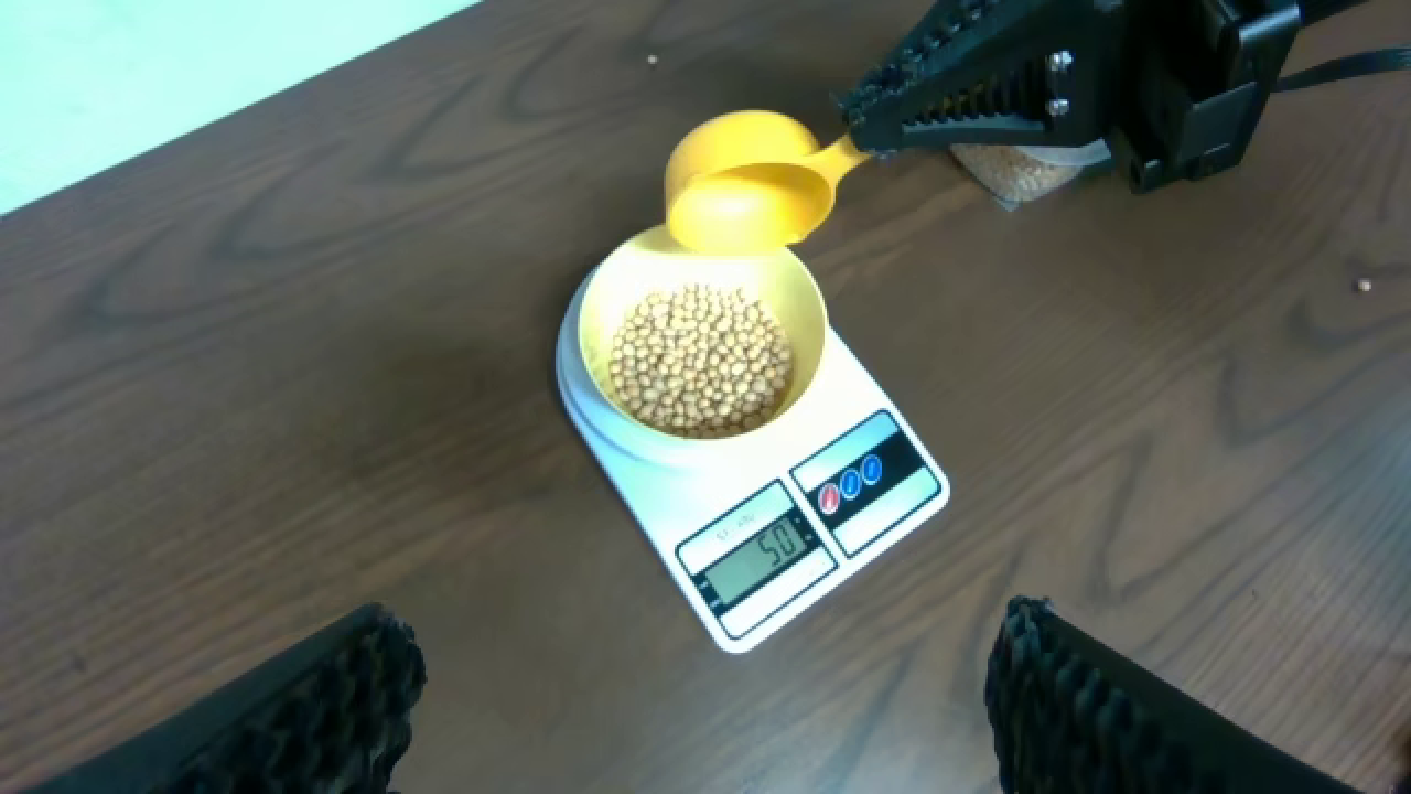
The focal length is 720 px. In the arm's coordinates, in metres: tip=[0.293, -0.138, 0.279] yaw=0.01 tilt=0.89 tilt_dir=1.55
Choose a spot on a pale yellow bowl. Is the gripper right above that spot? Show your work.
Pale yellow bowl: pixel (649, 265)
Spot straight below the gripper: (682, 706)
Error right in the image ≈ -0.025 m
Error up in the image ≈ 0.212 m
Image right, in the arm's axes = (cos(yaw), sin(yaw)) = (cos(0.01), sin(0.01)) = (1.000, 0.010)
Image up, in the arm's axes = (-sin(yaw), cos(yaw)) = (-0.010, 1.000)
Move = error right · image right + error up · image up = -0.025 · (1.000, 0.010) + 0.212 · (-0.010, 1.000) = (-0.027, 0.212) m
New position = tip + move = (0.293, -0.138) + (-0.027, 0.212) = (0.266, 0.074) m
Distance to move = √((-0.027)² + 0.212²) = 0.214 m
Lined up (within 0.02 m)? 0.214 ≥ 0.02, so no
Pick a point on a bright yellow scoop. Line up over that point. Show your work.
Bright yellow scoop: pixel (728, 219)
Spot straight below the gripper: (682, 706)
Error right in the image ≈ 0.011 m
Error up in the image ≈ 0.174 m
Image right, in the arm's axes = (cos(yaw), sin(yaw)) = (cos(0.01), sin(0.01)) = (1.000, 0.010)
Image up, in the arm's axes = (-sin(yaw), cos(yaw)) = (-0.010, 1.000)
Move = error right · image right + error up · image up = 0.011 · (1.000, 0.010) + 0.174 · (-0.010, 1.000) = (0.009, 0.174) m
New position = tip + move = (0.293, -0.138) + (0.009, 0.174) = (0.302, 0.036) m
Distance to move = √(0.009² + 0.174²) = 0.174 m
Lined up before the move (within 0.02 m)? 0.174 ≥ 0.02, so no
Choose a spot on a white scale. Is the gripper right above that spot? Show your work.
White scale: pixel (772, 526)
Spot straight below the gripper: (682, 706)
Error right in the image ≈ 0.044 m
Error up in the image ≈ 0.088 m
Image right, in the arm's axes = (cos(yaw), sin(yaw)) = (cos(0.01), sin(0.01)) = (1.000, 0.010)
Image up, in the arm's axes = (-sin(yaw), cos(yaw)) = (-0.010, 1.000)
Move = error right · image right + error up · image up = 0.044 · (1.000, 0.010) + 0.088 · (-0.010, 1.000) = (0.043, 0.088) m
New position = tip + move = (0.293, -0.138) + (0.043, 0.088) = (0.336, -0.050) m
Distance to move = √(0.043² + 0.088²) = 0.098 m
Lined up (within 0.02 m)? 0.098 ≥ 0.02, so no
